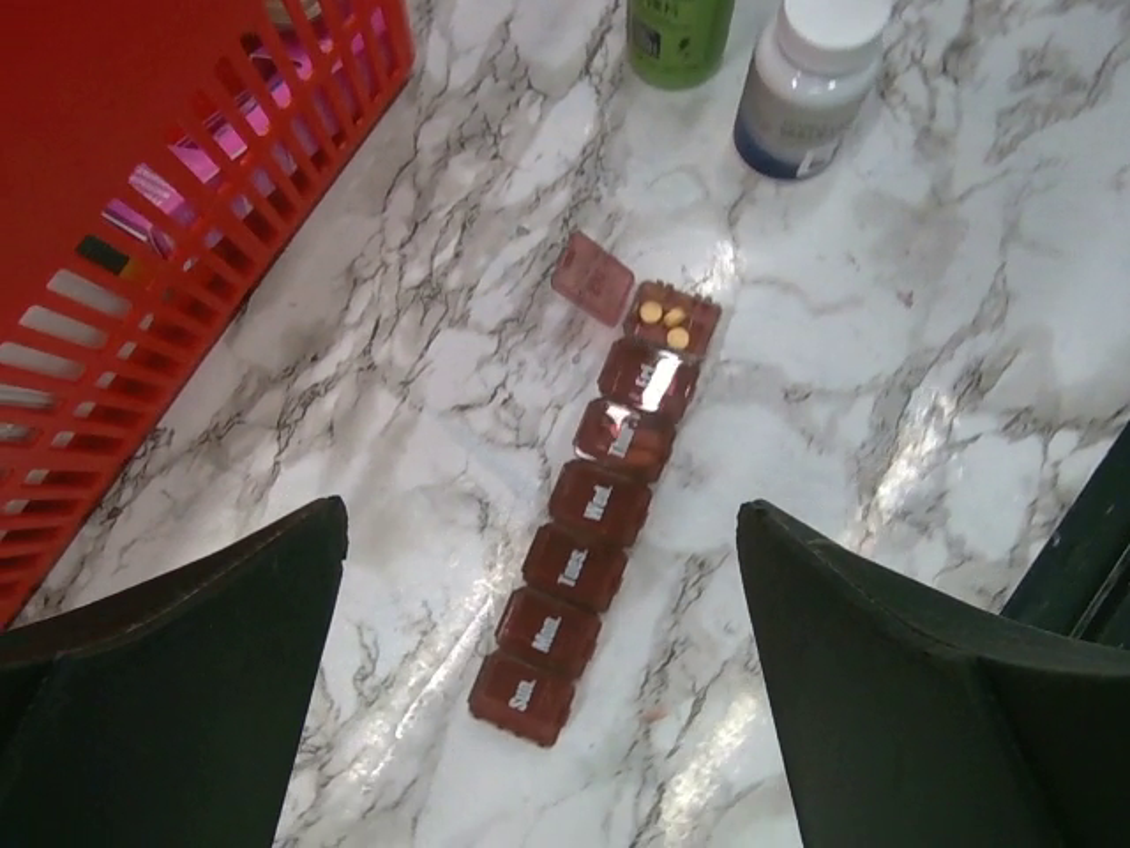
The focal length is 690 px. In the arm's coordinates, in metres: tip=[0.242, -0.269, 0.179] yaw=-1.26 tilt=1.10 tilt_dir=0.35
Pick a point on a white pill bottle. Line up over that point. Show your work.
White pill bottle: pixel (818, 57)
Where the gripper would land: (583, 551)
Gap right in the image ≈ 0.092 m
Gap up in the image ≈ 0.175 m
Image right, in the arm's axes = (cos(yaw), sin(yaw)) = (cos(-1.26), sin(-1.26)) = (0.306, -0.952)
Image up, in the arm's axes = (-sin(yaw), cos(yaw)) = (0.952, 0.306)
Move = gap right * image right + gap up * image up = 0.092 * (0.306, -0.952) + 0.175 * (0.952, 0.306) = (0.195, -0.034) m
Target = tip + move = (0.242, -0.269) + (0.195, -0.034) = (0.437, -0.303) m
Distance to move = sqrt(0.195^2 + (-0.034)^2) = 0.198 m
Lined up before moving (within 0.02 m)? 0.198 >= 0.02, so no
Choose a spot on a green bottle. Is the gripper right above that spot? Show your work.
Green bottle: pixel (677, 36)
Where the gripper would land: (583, 551)
Gap right in the image ≈ 0.045 m
Gap up in the image ≈ 0.225 m
Image right, in the arm's axes = (cos(yaw), sin(yaw)) = (cos(-1.26), sin(-1.26)) = (0.306, -0.952)
Image up, in the arm's axes = (-sin(yaw), cos(yaw)) = (0.952, 0.306)
Move = gap right * image right + gap up * image up = 0.045 * (0.306, -0.952) + 0.225 * (0.952, 0.306) = (0.228, 0.026) m
Target = tip + move = (0.242, -0.269) + (0.228, 0.026) = (0.470, -0.243) m
Distance to move = sqrt(0.228^2 + 0.026^2) = 0.229 m
Lined up (within 0.02 m)? 0.229 >= 0.02, so no
